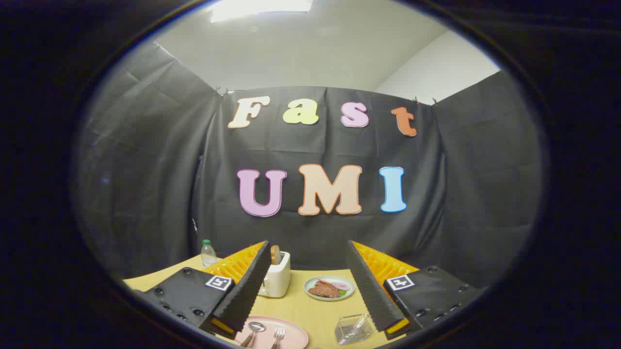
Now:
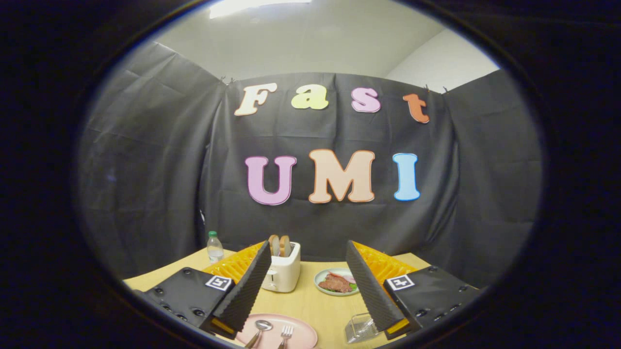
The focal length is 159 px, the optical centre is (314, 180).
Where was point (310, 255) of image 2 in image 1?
[299, 264]
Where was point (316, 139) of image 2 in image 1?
[306, 154]
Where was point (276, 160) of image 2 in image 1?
[267, 173]
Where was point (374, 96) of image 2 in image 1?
[363, 110]
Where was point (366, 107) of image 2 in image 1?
[354, 122]
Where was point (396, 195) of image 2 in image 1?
[382, 207]
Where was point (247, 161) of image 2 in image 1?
[239, 173]
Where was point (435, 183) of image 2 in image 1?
[422, 194]
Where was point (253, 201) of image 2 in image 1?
[245, 213]
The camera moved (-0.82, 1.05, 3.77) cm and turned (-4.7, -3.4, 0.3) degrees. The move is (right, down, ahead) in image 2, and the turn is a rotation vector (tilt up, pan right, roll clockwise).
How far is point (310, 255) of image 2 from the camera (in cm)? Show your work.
Same point in image 1: (299, 264)
Lens distortion: too large to triangulate
Depth by eye: about 77.3 cm
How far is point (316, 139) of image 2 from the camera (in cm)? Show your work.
Same point in image 1: (306, 154)
Lens distortion: too large to triangulate
Depth by eye: about 84.9 cm
